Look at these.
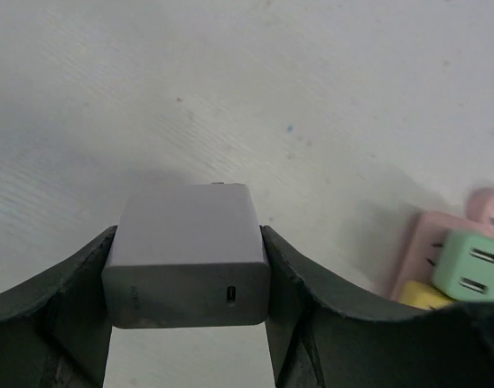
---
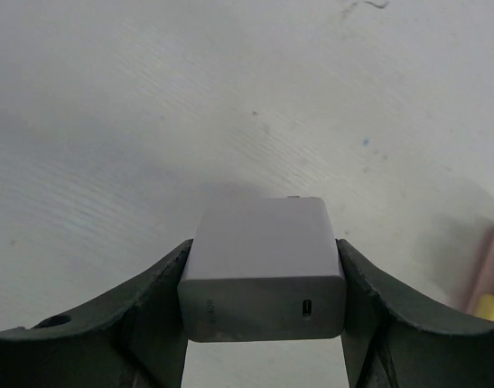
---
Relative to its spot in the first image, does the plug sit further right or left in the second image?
right
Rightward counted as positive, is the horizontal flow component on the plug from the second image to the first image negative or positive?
negative
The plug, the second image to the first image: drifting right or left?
left
